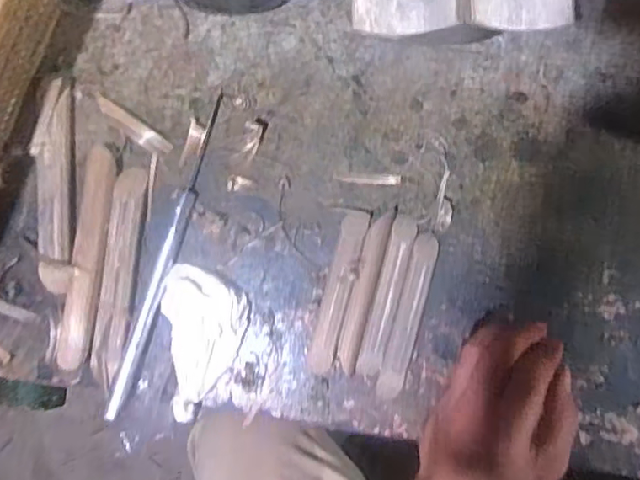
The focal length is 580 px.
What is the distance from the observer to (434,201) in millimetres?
424

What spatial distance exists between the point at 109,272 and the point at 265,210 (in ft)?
0.388

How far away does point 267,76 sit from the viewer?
436mm

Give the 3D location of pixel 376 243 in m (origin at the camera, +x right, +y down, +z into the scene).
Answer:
(0.040, 0.003, 0.415)

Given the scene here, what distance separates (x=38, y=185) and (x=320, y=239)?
205 millimetres

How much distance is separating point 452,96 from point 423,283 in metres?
0.139

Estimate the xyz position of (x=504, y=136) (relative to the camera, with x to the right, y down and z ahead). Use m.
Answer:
(0.136, -0.077, 0.424)

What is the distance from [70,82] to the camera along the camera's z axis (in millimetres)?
425

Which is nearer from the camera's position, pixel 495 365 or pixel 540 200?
pixel 495 365

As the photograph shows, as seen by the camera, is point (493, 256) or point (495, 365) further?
point (493, 256)

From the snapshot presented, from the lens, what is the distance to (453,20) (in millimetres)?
358

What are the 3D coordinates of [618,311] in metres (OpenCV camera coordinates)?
(0.220, 0.052, 0.420)

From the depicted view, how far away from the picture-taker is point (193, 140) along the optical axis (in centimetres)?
43.6

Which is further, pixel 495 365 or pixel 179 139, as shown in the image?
pixel 179 139

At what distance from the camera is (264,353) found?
42.9 cm

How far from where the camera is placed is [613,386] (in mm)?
418

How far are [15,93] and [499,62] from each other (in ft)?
1.163

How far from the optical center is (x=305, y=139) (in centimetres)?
43.3

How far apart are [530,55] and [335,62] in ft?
0.472

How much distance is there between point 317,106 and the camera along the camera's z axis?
1.423 ft

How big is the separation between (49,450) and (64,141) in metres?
0.752
